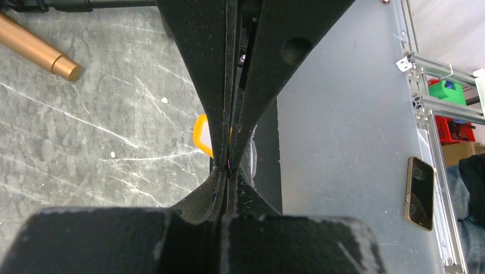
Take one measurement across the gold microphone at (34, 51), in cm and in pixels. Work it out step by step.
Actual size ≈ 2.9 cm
Endpoints: (29, 60), (42, 40)
Size in the image = sqrt((42 - 29)^2 + (60 - 40)^2) = 24 px
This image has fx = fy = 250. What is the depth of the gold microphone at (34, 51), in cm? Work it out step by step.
Distance = focal length * actual size / size in the image = 250 * 2.9 / 24 = 30.2 cm
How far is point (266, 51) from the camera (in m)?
0.069
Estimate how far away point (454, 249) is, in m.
0.542
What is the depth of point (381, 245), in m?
0.462
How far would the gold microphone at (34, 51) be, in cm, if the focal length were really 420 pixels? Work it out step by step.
Distance = focal length * actual size / size in the image = 420 * 2.9 / 24 = 50.8 cm
